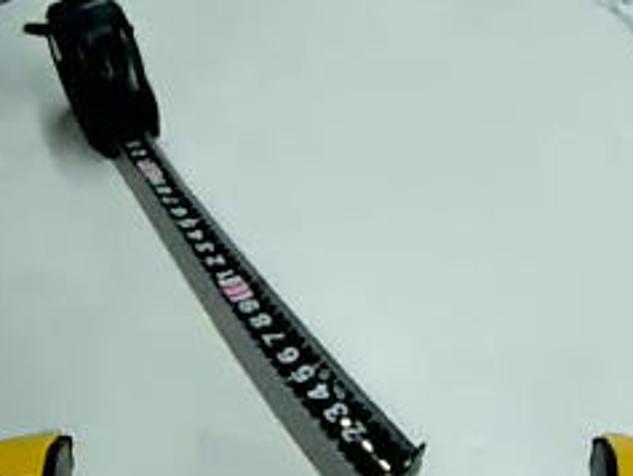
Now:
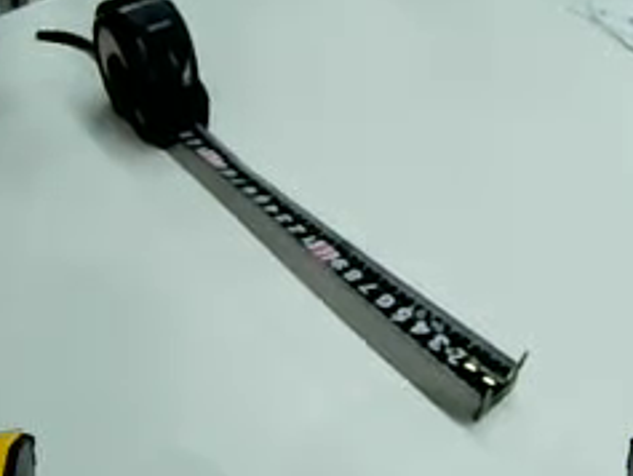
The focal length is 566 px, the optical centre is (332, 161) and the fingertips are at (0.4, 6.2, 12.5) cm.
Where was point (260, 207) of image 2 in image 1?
[183, 232]
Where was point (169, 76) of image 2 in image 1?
[113, 83]
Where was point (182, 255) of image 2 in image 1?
[112, 276]
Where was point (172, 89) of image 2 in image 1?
[120, 95]
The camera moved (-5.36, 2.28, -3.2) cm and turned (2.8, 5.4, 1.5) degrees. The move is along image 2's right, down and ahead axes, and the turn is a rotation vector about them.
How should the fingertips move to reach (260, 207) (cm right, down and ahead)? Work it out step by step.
Match in image 1: (183, 232)
Lens distortion: small
Corrected for the turn = (183, 232) rotated by (-2.8, -5.4, -1.5) degrees = (125, 268)
Shift in x = 125 − 260 = -135 px
Pixels from centre = 125 − 332 = -207 px
Depth = (focal length × move right − pixels from centre × move ahead) / shift = (566 × (-5.36) − (-207) × (-3.2)) / (-135) = (-3033.76 − 662.4) / (-135) = -3696.16 / (-135) = 27.4 cm
Right of the camera = (x − centre x) × depth / focal length = (260 − 332) × 27.4 / 566 = -3.5 cm
Down from the camera = (y − centre y) × depth / focal length = (207 − 161) × 27.4 / 566 = 2.2 cm
Offset = (right, down, depth) − fingertips = (-3.5, 2.2, 27.4) − (0.4, 6.2, 12.5) = (-3.9, -4.0, 14.9) cm
Would the fingertips close on that exact spot? no
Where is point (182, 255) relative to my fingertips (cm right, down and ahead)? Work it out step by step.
Match in image 1: (112, 276)
Lens distortion: too large to triangulate
Depth by eye ≈ 25.7 cm
Right of the camera ≈ -7.0 cm
Down from the camera ≈ 4.4 cm
Offset = (right, down, depth) − fingertips = (-7.0, 4.4, 25.7) − (0.4, 6.2, 12.5) = (-7.4, -1.8, 13.2) cm
Would the fingertips close on that exact spot? no
